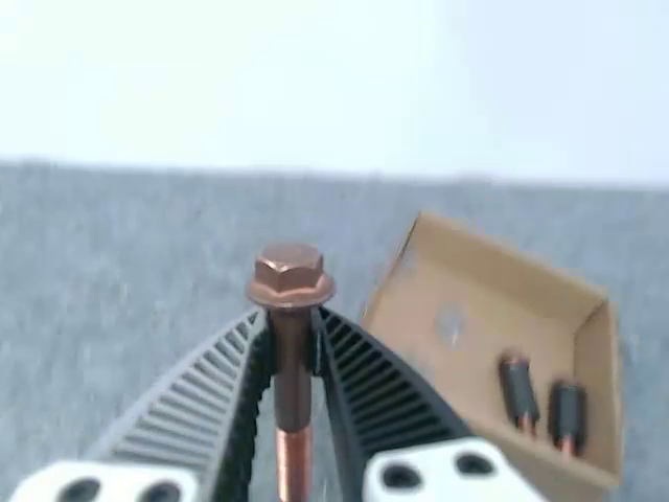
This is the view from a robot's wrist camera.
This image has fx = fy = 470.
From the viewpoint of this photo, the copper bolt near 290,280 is 10 centimetres away.
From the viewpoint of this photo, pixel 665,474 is 27 centimetres away.
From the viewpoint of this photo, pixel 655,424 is 29 centimetres away.
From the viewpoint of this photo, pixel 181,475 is 7 centimetres away.
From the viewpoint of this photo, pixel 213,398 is 9 centimetres away.
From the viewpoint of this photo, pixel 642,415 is 29 centimetres away.
